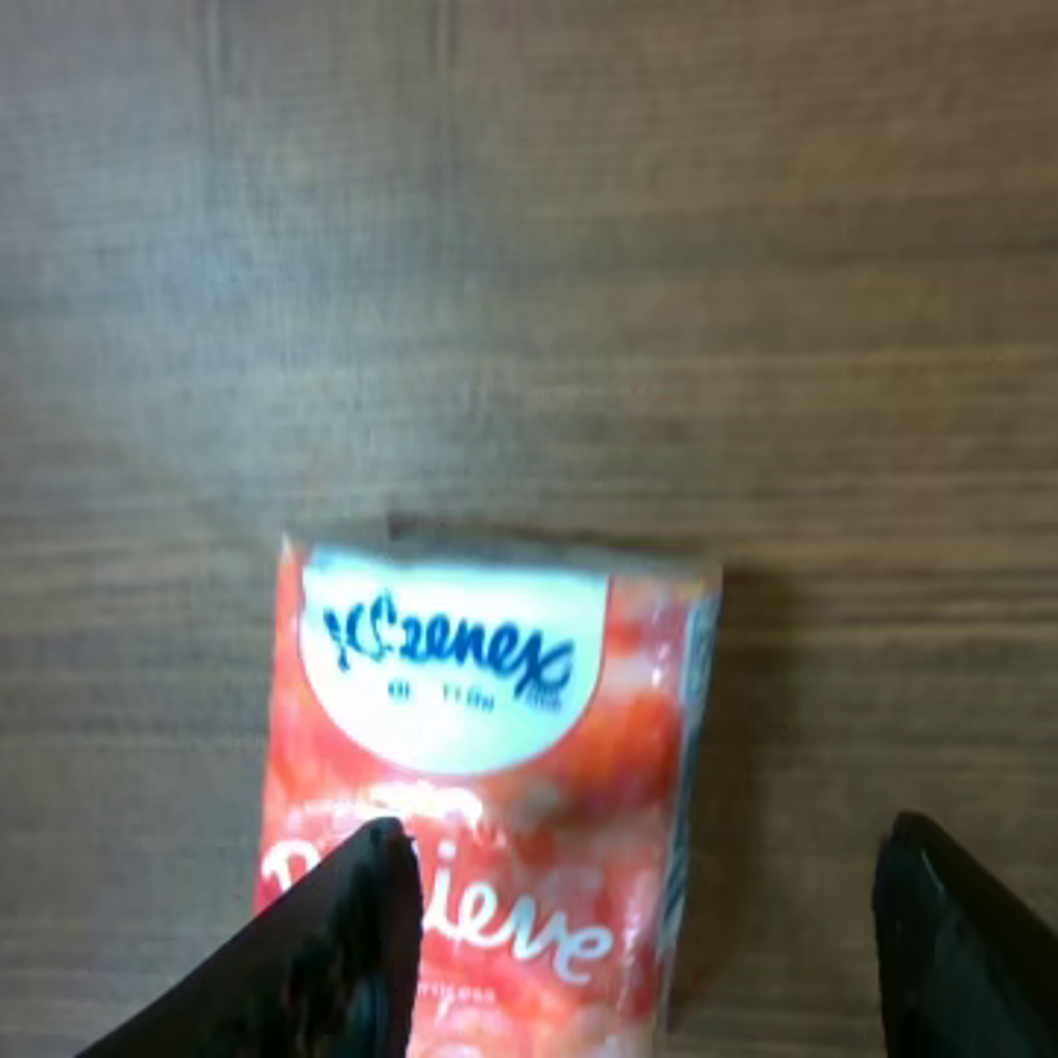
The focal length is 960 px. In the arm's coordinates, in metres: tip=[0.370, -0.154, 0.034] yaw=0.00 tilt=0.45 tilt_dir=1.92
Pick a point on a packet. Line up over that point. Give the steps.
Packet: at (492, 671)
Going straight down, the gripper lands at: (668, 817)
Gap right in the picture ~ -0.019 m
Gap up in the picture ~ 0.017 m
Picture right, in the arm's axes = (cos(yaw), sin(yaw)) = (cos(0.00), sin(0.00)) = (1.000, 0.000)
Picture up, in the arm's axes = (-sin(yaw), cos(yaw)) = (0.000, 1.000)
Move = gap right * picture right + gap up * picture up = -0.019 * (1.000, 0.000) + 0.017 * (0.000, 1.000) = (-0.019, 0.017) m
Target = tip + move = (0.370, -0.154) + (-0.019, 0.017) = (0.351, -0.137) m
Distance to move = sqrt((-0.019)**2 + 0.017**2) = 0.025 m
Already lined up (within 0.02 m)? 0.025 >= 0.02, so no
